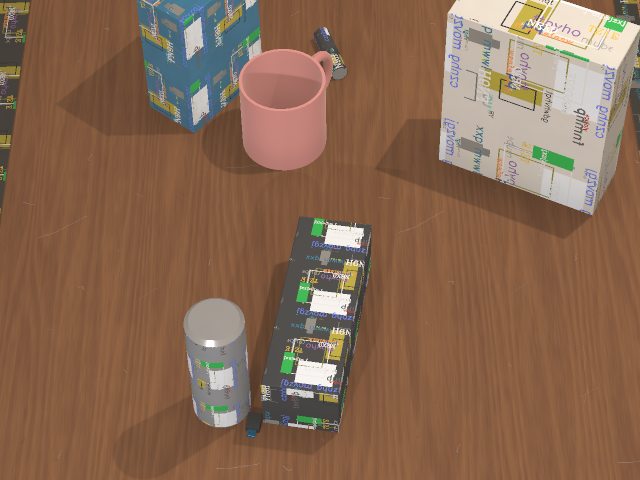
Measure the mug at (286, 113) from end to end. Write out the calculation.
Physical span ≈ 12.2 cm
Opposite edges: (286, 49), (286, 169)
Apparent span = 169 - 49 = 120 px
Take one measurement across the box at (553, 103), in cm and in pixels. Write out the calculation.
Physical span ≈ 17.8 cm
Opposite edges: (443, 83), (624, 116)
Apparent span = √((624 - 443)² + (116 - 83)²) = 184 px
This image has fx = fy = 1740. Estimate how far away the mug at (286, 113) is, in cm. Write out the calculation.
Distance = focal length · physical span / apparent span = 1740 · 12.2 / 120 = 176.9 cm
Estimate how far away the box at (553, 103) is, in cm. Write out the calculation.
Distance = focal length · physical span / apparent span = 1740 · 17.8 / 184 = 168.3 cm
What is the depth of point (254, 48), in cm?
183.4
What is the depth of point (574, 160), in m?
1.70
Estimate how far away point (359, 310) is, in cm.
164.4
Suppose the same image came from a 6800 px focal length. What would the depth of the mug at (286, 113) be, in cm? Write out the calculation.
Distance = focal length · physical span / apparent span = 6800 · 12.2 / 120 = 691.3 cm
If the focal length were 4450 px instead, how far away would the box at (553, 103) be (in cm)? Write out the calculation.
Distance = focal length · physical span / apparent span = 4450 · 17.8 / 184 = 430.5 cm
